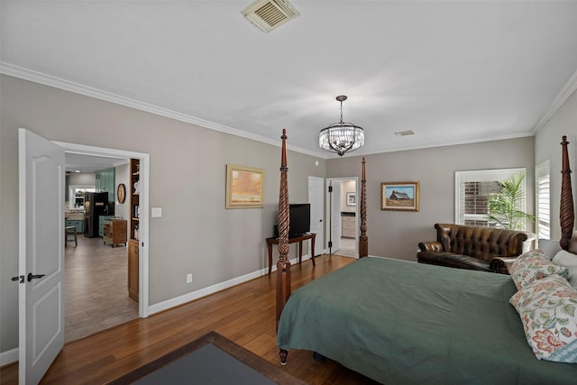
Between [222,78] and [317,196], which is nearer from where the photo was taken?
[222,78]

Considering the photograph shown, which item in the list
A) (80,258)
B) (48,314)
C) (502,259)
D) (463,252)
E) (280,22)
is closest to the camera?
(280,22)

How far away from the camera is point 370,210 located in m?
5.80

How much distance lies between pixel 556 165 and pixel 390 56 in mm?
2637

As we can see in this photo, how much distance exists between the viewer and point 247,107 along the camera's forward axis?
314cm

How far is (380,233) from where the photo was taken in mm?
5648

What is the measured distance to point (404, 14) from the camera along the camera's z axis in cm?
155

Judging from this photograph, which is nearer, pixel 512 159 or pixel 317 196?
pixel 512 159

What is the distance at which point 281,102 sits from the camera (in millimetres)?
2955

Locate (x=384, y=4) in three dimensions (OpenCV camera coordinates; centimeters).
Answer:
(56, -109, 148)

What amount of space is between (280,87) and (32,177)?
7.15ft

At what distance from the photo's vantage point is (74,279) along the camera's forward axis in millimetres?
4496

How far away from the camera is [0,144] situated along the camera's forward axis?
6.92 ft

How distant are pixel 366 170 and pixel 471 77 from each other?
11.8 feet

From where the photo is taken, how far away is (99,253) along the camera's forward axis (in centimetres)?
646

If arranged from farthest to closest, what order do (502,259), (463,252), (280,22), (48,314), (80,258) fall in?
(80,258), (463,252), (502,259), (48,314), (280,22)

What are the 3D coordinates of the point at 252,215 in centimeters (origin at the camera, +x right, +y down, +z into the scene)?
(-63, 42, 451)

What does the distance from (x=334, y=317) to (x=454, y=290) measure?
1.17m

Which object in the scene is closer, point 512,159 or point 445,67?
point 445,67

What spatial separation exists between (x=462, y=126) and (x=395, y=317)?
346 centimetres

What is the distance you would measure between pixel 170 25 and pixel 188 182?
217 centimetres

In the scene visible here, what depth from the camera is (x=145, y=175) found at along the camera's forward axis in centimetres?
305

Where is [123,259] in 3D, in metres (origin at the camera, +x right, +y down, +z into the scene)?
(-3.88, 1.57, 5.97)
